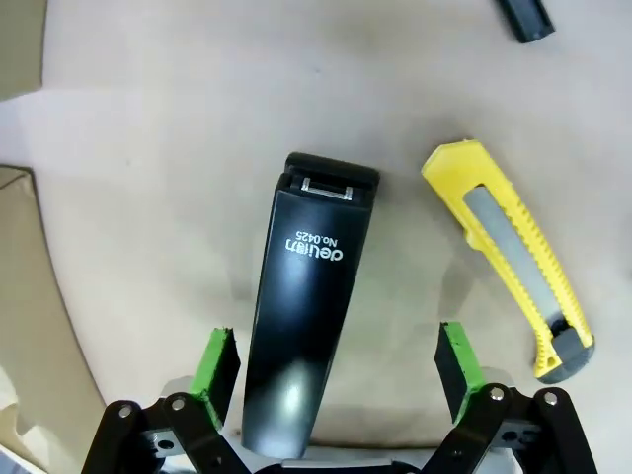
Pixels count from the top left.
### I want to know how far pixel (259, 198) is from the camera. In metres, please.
0.134 m.

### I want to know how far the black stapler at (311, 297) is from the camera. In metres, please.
0.107 m.

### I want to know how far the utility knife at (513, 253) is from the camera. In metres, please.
0.125 m.

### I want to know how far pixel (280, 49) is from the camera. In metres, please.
0.107 m.

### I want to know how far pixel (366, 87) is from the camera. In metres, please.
0.109 m.

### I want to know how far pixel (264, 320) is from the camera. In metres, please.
0.112 m.

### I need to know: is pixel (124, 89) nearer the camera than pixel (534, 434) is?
No.

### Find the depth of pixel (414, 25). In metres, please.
0.097 m.

